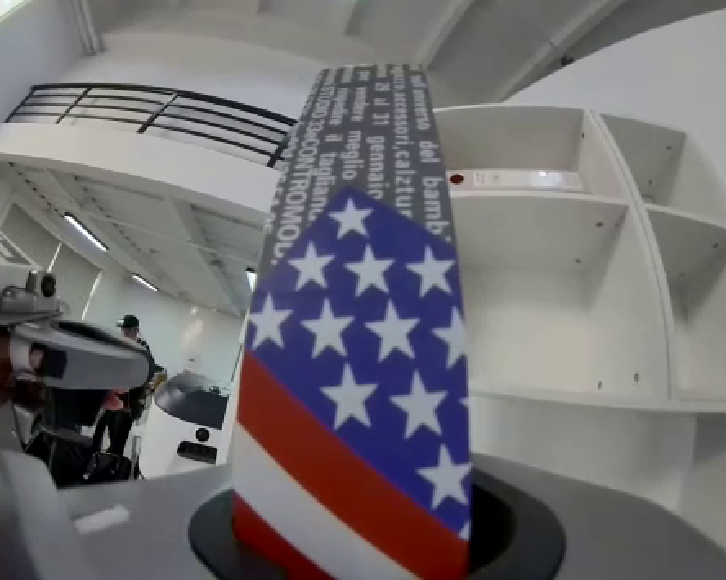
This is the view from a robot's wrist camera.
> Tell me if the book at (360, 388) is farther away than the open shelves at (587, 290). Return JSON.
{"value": false}
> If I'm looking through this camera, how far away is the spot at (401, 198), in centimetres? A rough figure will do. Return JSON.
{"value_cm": 8}
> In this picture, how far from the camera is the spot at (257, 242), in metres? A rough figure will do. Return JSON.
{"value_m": 2.92}
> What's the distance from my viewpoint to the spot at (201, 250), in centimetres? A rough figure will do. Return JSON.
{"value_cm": 305}
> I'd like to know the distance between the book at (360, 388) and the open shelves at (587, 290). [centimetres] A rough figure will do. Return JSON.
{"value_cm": 63}
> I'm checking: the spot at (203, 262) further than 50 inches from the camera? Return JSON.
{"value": true}
